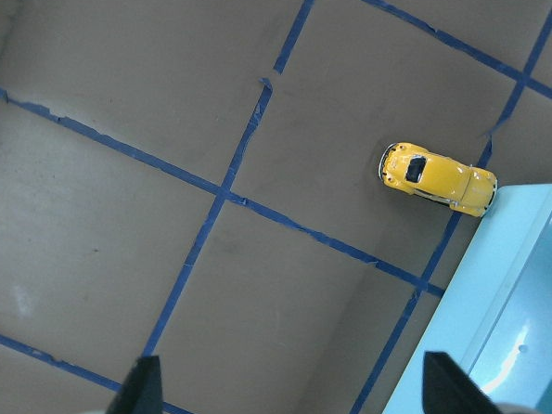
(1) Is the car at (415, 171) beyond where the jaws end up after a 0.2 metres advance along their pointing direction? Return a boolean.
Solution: true
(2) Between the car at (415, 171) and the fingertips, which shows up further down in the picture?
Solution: the fingertips
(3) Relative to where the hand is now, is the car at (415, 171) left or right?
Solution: right
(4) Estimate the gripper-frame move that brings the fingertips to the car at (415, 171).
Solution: right 0.141 metres, up 0.071 metres, forward 0.264 metres
